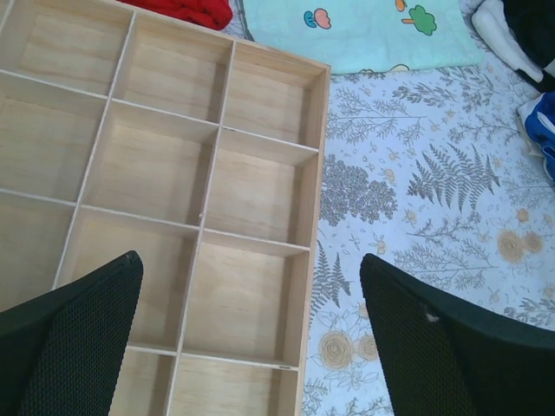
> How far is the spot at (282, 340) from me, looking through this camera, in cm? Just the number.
38.1
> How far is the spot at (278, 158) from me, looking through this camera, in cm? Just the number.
42.6
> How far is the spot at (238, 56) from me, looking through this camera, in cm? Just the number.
42.9
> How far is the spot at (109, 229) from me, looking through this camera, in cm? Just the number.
36.1
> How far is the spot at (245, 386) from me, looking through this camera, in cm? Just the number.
36.0
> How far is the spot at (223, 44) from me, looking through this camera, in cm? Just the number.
41.3
